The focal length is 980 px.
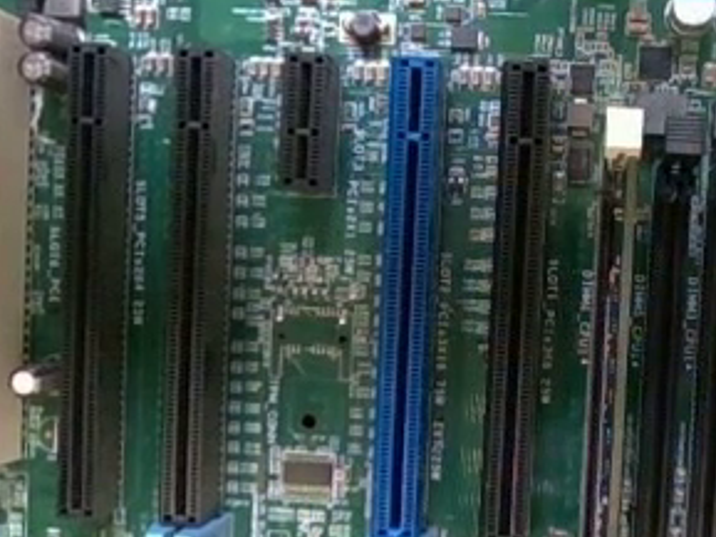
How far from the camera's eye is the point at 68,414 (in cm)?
19.5

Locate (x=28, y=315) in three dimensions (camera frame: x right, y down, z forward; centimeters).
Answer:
(-6.4, 1.0, 20.5)

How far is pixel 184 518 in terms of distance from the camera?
0.188 m

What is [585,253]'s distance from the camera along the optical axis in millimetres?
183

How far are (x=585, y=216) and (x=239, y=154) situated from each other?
0.225 feet

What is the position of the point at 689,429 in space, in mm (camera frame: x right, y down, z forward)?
(63, 30, 177)

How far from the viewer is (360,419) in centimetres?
19.3

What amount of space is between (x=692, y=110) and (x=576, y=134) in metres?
0.023

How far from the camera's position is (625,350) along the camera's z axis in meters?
0.179

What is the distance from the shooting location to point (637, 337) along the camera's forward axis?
0.180 meters

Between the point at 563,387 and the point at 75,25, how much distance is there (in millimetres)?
118

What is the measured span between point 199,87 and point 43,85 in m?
0.030

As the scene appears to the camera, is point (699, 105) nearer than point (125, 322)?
Yes

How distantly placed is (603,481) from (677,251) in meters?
0.046

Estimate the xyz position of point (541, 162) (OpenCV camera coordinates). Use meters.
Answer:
(0.034, -0.020, 0.179)

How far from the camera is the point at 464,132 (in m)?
0.189

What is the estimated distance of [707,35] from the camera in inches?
7.08

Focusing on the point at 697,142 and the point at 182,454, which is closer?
the point at 697,142

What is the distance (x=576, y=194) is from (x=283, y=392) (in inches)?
2.71

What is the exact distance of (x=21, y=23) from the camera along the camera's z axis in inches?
7.67
